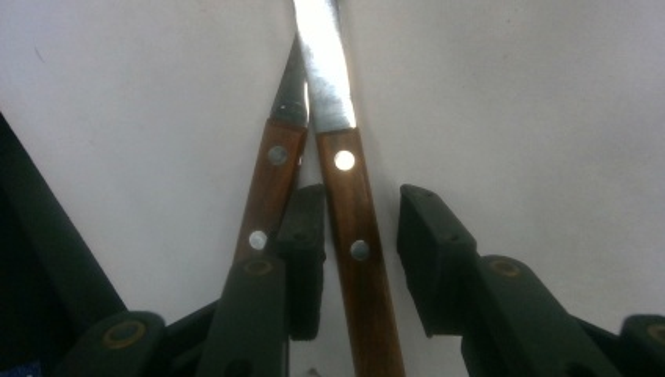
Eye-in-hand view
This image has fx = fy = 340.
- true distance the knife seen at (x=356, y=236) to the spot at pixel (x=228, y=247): 1.8 inches
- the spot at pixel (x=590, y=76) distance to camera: 4.3 inches
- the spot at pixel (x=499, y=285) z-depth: 2.4 inches
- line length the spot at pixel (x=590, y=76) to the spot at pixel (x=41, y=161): 7.3 inches
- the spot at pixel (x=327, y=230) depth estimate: 3.9 inches
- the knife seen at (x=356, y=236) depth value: 4.1 inches
